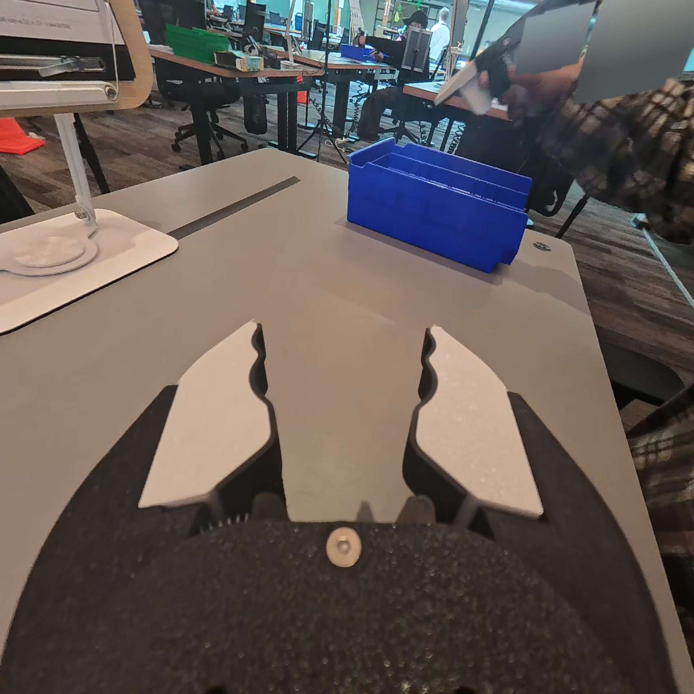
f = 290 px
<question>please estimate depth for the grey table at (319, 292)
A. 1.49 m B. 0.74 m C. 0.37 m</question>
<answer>C</answer>
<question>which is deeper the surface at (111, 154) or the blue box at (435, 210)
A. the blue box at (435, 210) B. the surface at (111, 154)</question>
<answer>B</answer>
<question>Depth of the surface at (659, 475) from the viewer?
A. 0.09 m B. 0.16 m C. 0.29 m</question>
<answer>C</answer>
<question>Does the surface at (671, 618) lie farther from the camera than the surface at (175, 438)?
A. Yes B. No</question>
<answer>A</answer>
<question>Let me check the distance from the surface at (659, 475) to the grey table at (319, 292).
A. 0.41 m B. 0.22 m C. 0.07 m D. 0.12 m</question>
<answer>A</answer>
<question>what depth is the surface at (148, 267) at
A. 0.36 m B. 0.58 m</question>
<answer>A</answer>
